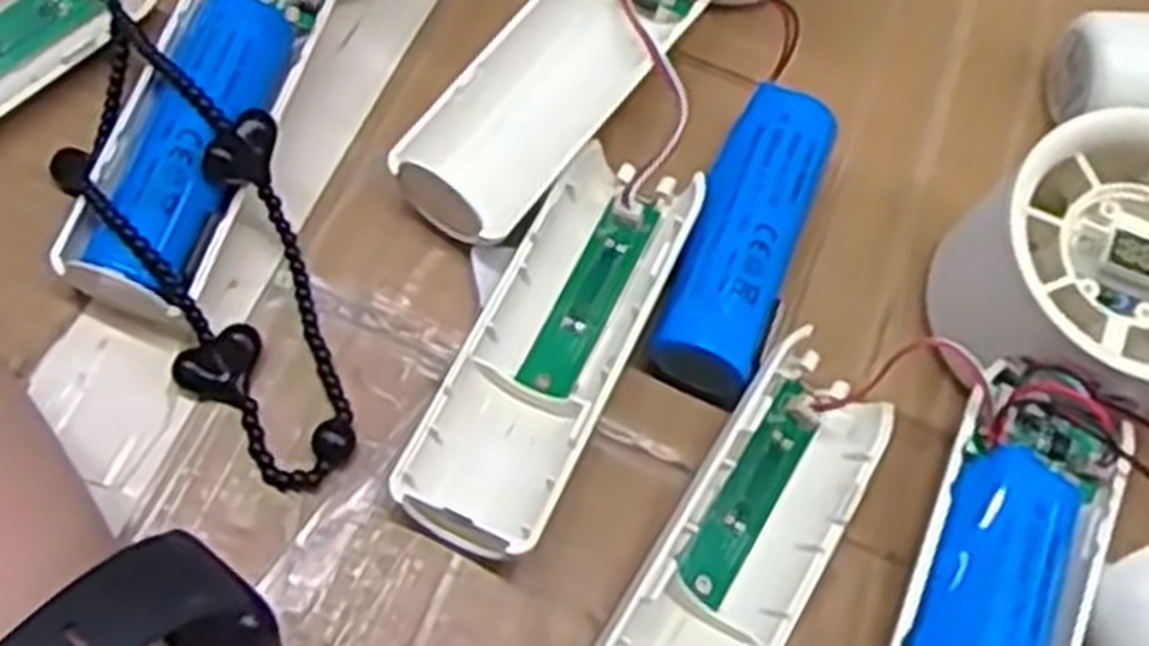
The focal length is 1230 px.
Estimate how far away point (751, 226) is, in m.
0.271
